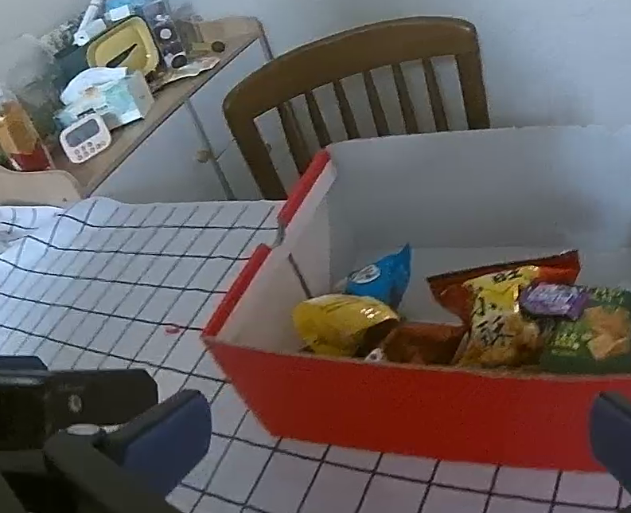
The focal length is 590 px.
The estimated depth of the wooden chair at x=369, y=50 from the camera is 979 millimeters.
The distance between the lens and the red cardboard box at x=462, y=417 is 298 millimeters.
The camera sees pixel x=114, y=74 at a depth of 956 millimeters.
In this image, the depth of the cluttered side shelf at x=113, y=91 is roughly 950 millimeters.
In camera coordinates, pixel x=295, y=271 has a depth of 439 millimeters.
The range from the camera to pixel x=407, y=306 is 468 millimeters.
